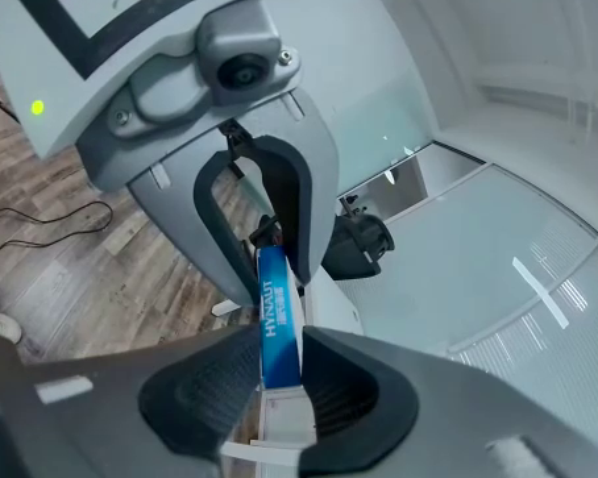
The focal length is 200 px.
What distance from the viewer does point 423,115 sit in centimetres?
191.4

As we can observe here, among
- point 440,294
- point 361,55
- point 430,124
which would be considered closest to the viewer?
point 440,294

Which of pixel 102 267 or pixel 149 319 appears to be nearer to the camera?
pixel 102 267

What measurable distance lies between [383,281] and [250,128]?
145.6 centimetres

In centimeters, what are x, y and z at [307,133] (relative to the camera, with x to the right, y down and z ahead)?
(0.5, -5.6, 9.8)

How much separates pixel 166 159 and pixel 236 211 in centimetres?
204.0

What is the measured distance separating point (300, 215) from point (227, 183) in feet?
7.29

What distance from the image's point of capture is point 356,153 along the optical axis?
2.15 m

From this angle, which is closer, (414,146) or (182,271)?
(182,271)

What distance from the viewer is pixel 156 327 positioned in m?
0.82

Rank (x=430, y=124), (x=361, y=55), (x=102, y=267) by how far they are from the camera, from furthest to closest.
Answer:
(x=430, y=124), (x=361, y=55), (x=102, y=267)

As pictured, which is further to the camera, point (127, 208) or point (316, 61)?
point (316, 61)

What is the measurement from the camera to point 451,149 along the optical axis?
182.5 cm

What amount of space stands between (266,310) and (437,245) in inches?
60.96

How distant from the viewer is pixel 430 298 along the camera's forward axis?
1.10 metres

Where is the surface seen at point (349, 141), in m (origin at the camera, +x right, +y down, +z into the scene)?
(0.579, -1.080, 2.063)

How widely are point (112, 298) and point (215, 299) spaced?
655mm

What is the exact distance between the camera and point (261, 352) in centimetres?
8.4

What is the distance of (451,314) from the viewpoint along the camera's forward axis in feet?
3.17

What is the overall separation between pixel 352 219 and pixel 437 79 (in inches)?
88.10

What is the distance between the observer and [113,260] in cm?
76.2

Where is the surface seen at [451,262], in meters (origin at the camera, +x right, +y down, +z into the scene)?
(0.996, 0.159, 1.146)

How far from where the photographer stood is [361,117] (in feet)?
6.27
